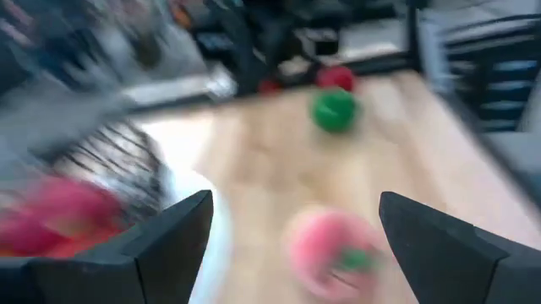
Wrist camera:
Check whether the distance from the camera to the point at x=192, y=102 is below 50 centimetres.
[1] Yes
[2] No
2

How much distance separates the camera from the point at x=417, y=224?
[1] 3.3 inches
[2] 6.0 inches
1

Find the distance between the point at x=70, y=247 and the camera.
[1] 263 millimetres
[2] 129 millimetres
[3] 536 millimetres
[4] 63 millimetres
1

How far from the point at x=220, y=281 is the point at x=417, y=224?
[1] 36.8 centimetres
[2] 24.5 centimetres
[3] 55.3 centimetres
2

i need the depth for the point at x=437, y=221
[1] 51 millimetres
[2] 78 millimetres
2

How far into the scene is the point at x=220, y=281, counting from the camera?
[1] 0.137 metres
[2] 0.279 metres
2

